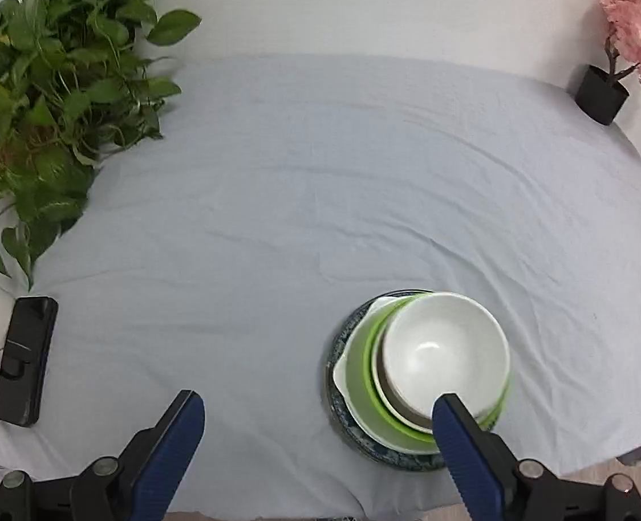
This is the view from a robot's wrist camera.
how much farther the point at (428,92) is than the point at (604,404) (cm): 30.5
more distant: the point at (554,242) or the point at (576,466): point at (554,242)
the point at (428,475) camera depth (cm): 27.3
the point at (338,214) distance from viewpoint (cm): 43.3
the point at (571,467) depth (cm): 25.9
